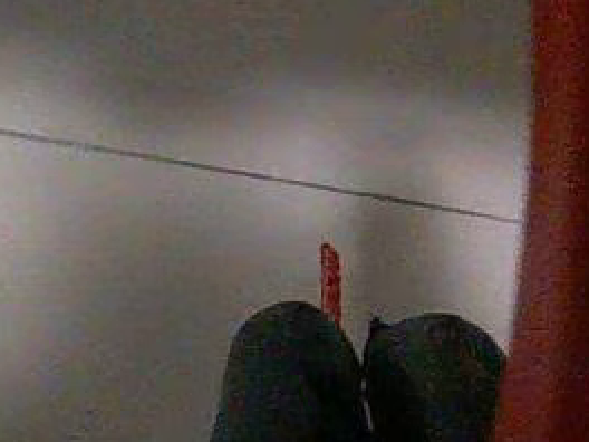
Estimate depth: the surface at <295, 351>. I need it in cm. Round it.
8 cm

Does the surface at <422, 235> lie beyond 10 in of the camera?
Yes

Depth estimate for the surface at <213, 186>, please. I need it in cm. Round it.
69 cm

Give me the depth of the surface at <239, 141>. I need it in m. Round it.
0.70 m

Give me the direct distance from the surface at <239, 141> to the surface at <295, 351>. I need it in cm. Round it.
63 cm

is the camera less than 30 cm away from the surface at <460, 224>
No

